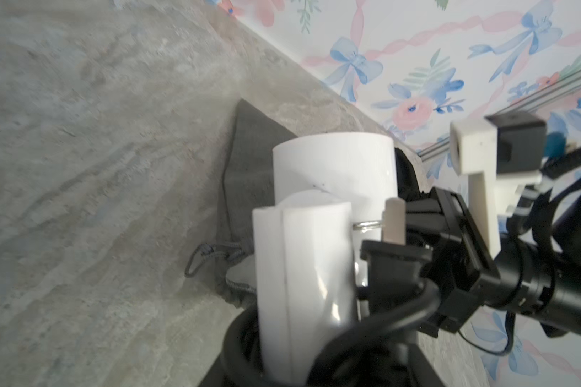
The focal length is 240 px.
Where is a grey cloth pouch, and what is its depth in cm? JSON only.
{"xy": [262, 129], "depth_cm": 35.8}
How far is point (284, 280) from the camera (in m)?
0.064
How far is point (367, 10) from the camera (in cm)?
45.2
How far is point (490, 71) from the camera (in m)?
0.618
